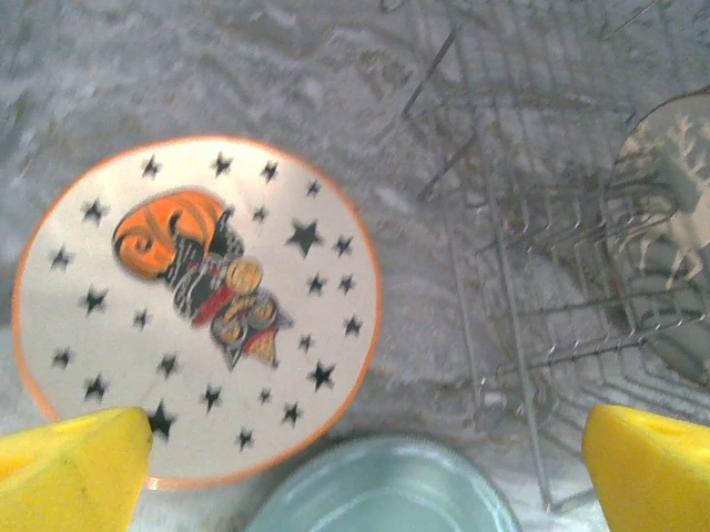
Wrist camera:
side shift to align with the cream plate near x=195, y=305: 0.111 m left
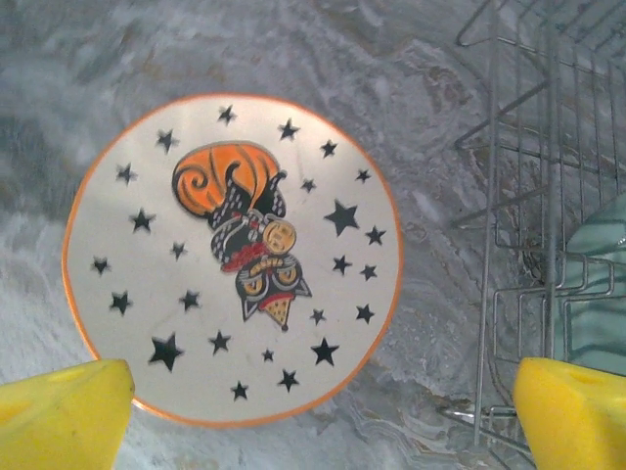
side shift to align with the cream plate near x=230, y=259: 0.063 m left
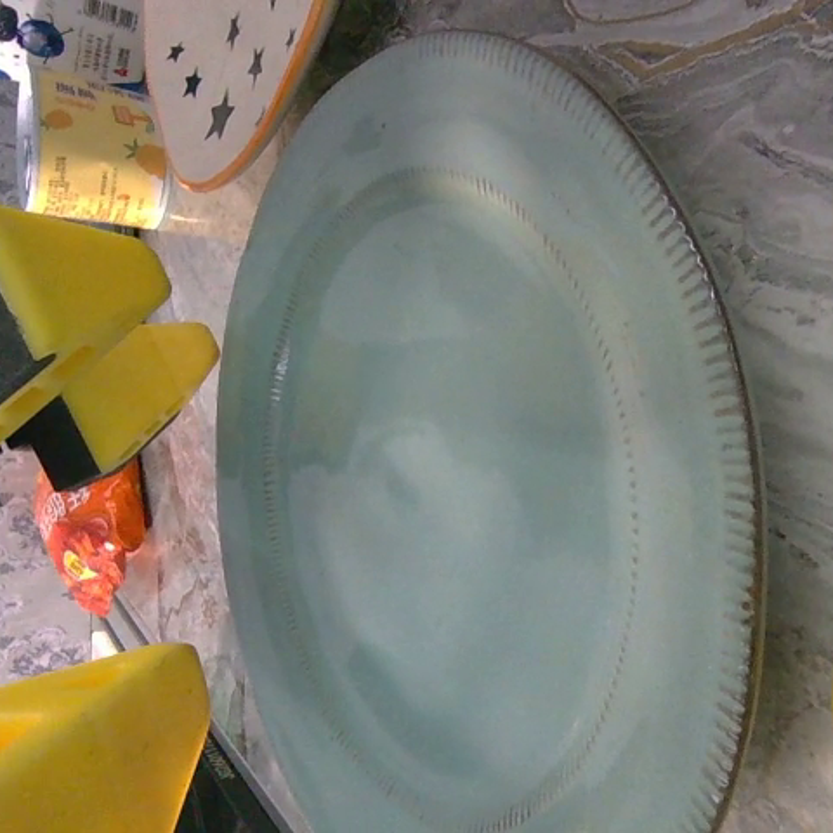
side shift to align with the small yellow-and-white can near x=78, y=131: 0.220 m left
